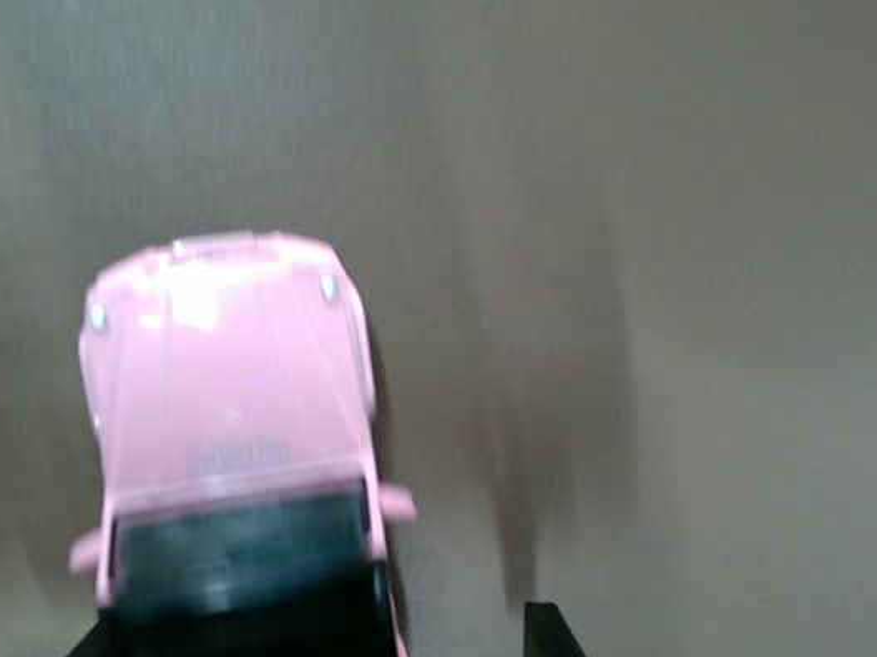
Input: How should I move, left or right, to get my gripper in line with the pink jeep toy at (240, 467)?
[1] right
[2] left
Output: 2
